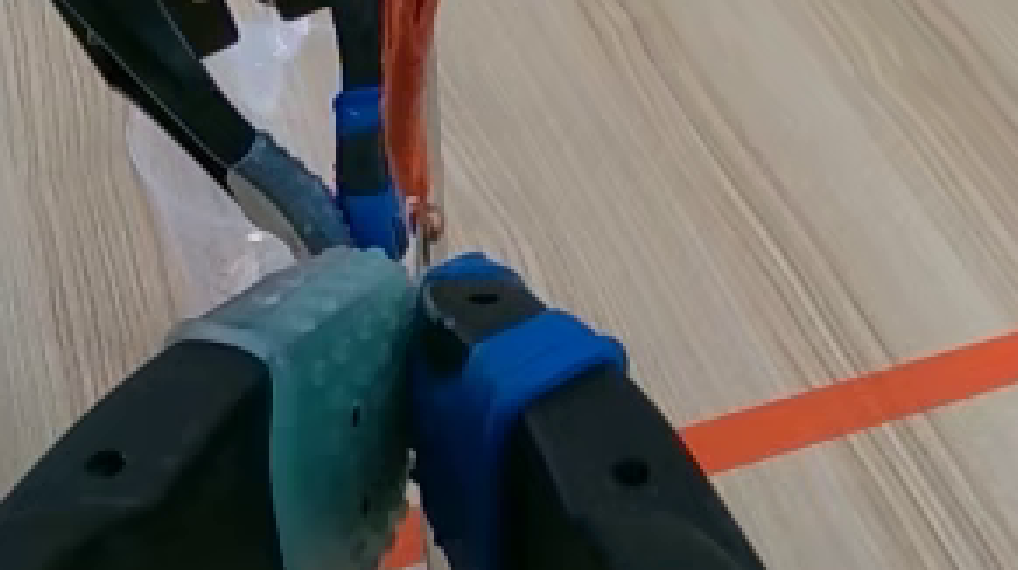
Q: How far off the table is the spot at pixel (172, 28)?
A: 21.2 cm
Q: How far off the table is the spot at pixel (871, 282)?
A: 0.0 cm
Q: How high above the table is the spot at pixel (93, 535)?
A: 31.9 cm
